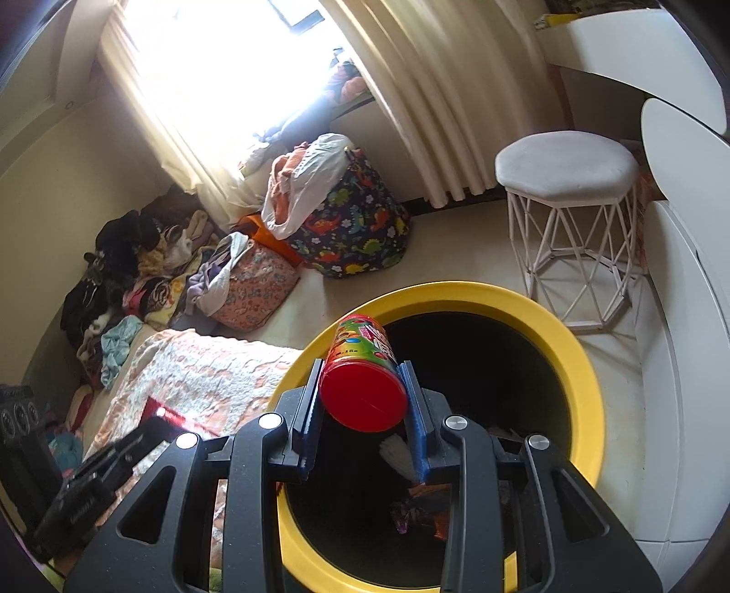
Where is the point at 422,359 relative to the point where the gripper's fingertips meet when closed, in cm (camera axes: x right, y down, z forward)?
(6.0, 2.6, 15.3)

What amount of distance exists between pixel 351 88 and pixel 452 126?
1.614ft

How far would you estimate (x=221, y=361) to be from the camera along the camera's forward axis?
0.398 meters

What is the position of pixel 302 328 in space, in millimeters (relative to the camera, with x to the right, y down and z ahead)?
(-278, 130, 1261)

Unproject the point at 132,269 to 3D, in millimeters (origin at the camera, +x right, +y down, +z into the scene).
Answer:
(-1449, -187, 1303)

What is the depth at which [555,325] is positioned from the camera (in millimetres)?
161

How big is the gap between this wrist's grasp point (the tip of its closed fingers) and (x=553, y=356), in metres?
0.131

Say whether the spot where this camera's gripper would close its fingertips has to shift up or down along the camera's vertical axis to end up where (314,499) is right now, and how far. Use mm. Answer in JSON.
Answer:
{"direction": "down", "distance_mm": 146}

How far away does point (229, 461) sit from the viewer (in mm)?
64

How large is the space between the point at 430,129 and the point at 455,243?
478 millimetres

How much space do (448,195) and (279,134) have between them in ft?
3.050

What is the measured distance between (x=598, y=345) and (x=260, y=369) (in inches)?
30.89

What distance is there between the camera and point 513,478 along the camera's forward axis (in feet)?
0.201

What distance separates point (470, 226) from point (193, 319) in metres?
1.599

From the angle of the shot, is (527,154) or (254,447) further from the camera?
(527,154)

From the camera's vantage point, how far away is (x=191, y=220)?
156.8cm

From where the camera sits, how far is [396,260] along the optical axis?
3.987 feet

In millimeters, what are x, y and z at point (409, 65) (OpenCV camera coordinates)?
(161, -830, 721)

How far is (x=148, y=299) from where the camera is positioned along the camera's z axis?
1.380 m

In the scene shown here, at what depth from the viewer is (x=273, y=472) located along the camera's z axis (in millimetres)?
66

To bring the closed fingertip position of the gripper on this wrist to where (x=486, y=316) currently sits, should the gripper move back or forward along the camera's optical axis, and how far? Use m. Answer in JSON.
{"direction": "forward", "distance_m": 0.090}

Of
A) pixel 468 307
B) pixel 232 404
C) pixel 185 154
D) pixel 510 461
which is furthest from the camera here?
pixel 185 154

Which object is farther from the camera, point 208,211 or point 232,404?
point 208,211

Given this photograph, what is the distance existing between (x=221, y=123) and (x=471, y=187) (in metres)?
1.661

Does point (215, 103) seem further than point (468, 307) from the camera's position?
Yes

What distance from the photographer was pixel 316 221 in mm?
1051

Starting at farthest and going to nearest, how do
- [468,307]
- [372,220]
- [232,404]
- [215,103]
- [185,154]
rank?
[215,103], [185,154], [372,220], [232,404], [468,307]
